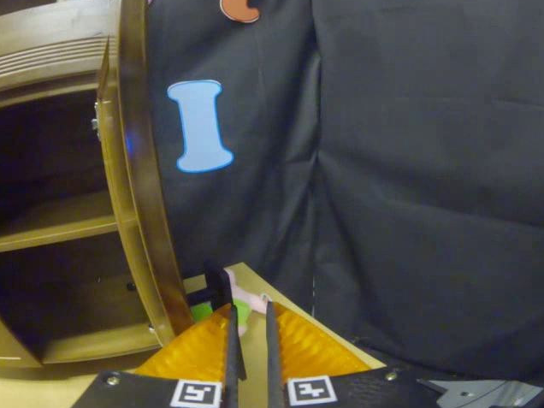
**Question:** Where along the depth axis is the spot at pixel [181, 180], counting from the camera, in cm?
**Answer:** Roughly 76.9 cm.

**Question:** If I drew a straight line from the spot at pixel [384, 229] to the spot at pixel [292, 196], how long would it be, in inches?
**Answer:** approx 14.1 in

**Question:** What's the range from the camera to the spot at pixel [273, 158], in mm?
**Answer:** I'd estimate 909 mm.

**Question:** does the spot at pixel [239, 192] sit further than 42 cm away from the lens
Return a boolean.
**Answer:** true

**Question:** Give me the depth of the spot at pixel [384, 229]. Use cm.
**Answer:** 82.5 cm, roughly.

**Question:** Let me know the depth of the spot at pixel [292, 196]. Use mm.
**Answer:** I'd estimate 1000 mm.

